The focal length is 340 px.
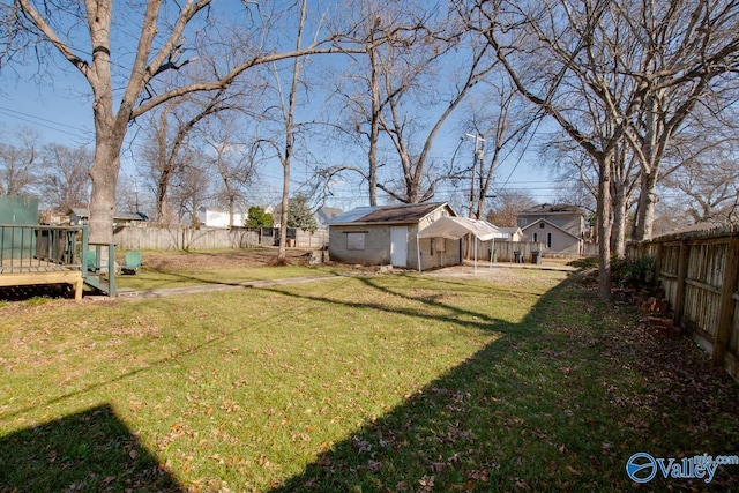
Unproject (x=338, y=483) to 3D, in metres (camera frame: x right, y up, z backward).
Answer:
(-0.21, -1.65, -2.40)

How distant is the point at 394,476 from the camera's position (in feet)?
8.09

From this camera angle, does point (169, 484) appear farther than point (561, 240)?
No

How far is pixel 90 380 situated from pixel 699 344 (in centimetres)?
801

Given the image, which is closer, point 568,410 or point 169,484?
point 169,484

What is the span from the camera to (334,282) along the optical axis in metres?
12.3

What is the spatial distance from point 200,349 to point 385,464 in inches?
133

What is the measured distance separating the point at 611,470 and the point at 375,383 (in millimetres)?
2216

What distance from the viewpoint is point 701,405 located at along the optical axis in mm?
3365

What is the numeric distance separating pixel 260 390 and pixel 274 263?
14.6m

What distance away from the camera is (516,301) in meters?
8.94

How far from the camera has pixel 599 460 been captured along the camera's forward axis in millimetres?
2645

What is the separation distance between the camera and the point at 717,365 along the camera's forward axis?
13.8 feet

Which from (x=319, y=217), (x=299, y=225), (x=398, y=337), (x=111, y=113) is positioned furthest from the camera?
(x=319, y=217)

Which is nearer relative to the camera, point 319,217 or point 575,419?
point 575,419

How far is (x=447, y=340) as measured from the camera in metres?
5.58

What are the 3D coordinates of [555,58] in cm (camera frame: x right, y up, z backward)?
(431, 435, -795)

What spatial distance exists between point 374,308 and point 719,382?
559 cm

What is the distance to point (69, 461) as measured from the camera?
8.30 ft

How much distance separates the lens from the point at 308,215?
43.1m

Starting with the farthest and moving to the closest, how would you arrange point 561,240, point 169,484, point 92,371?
point 561,240 → point 92,371 → point 169,484

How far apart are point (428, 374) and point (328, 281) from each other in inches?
339

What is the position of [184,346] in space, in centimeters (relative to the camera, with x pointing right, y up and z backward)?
(-266, -144, -493)
